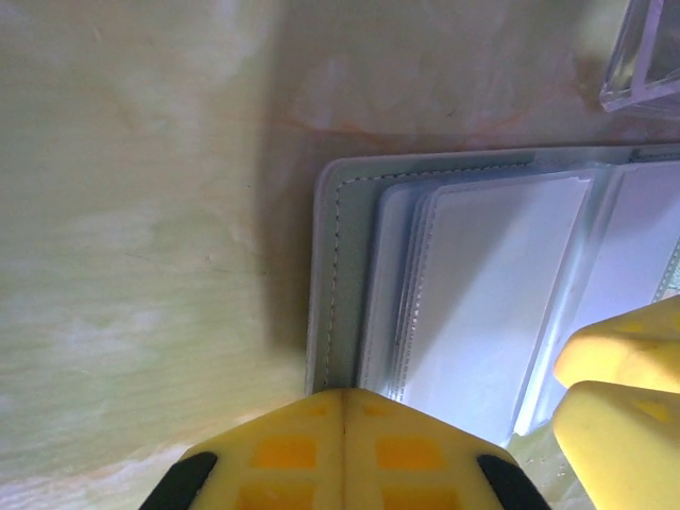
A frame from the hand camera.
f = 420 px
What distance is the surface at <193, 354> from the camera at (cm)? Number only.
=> 7.6
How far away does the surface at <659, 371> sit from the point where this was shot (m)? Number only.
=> 0.095
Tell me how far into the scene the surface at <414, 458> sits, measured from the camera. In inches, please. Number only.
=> 2.5
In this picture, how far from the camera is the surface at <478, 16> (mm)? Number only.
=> 80
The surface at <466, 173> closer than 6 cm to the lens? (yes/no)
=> no
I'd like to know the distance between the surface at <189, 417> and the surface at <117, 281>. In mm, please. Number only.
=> 33
